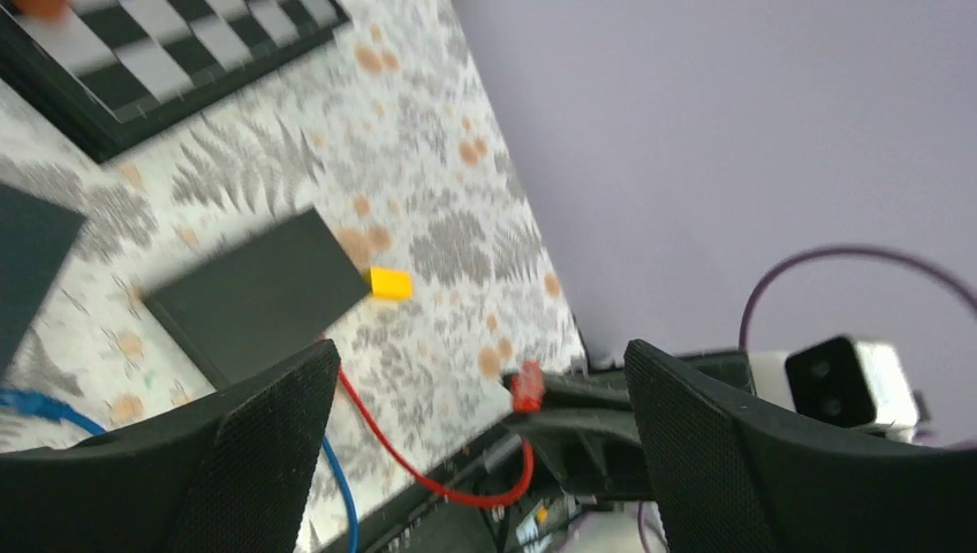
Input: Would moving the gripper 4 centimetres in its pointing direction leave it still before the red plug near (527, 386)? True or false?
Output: False
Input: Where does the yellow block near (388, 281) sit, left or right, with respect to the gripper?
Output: Left
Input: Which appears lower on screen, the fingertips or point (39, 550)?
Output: Point (39, 550)
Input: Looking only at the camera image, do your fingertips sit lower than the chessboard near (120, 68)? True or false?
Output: True
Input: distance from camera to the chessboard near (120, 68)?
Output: Roughly 34.8 centimetres
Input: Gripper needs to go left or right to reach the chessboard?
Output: Left
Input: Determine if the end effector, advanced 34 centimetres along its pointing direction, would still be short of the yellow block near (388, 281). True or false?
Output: False
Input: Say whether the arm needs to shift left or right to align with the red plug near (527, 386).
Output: Right
